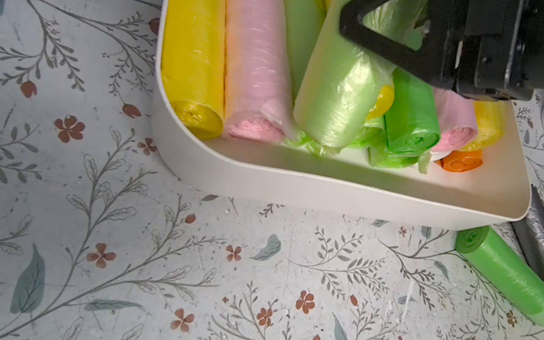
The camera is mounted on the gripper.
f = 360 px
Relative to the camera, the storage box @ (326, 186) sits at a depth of 23.6 cm.
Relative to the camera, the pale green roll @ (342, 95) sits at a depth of 22.9 cm.
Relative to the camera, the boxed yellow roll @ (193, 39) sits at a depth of 25.6 cm.
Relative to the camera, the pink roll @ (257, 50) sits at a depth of 27.3 cm.
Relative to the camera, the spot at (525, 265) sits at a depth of 35.2 cm.
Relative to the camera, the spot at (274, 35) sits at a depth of 28.5 cm.
